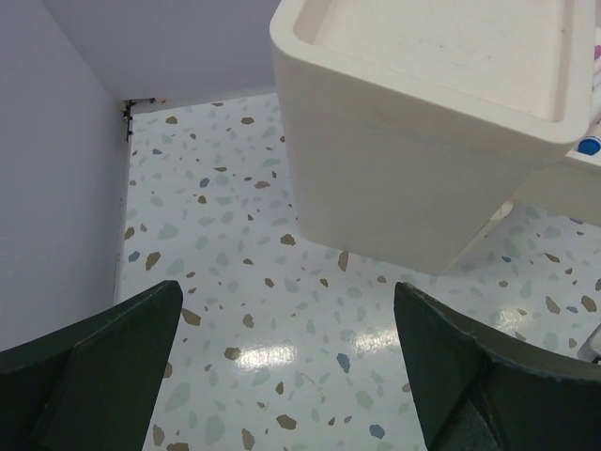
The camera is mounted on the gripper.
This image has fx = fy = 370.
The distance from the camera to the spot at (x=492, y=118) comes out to 20.4 cm.
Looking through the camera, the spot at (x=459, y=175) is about 25.3 cm away.
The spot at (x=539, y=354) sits 7.7 cm from the camera.
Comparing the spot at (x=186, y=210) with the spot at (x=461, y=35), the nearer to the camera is the spot at (x=461, y=35).
